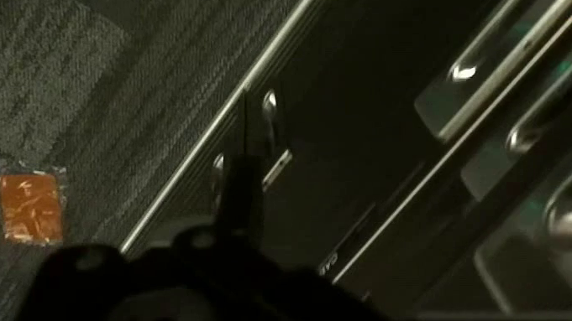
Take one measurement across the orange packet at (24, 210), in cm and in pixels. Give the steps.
Actual size ≈ 10.6 cm
Edges: (1, 212), (62, 207)
Apparent size = √((62 − 1)² + (212 − 207)²) = 61 px
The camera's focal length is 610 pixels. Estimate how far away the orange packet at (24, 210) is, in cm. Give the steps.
Depth = focal length × actual size ÷ apparent size = 610 × 10.6 ÷ 61 = 106.0 cm
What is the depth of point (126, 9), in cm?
97.5
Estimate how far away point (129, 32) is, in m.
0.990
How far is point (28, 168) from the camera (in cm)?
106.4
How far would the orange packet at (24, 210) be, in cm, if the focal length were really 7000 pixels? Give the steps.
Depth = focal length × actual size ÷ apparent size = 7000 × 10.6 ÷ 61 = 1216.4 cm
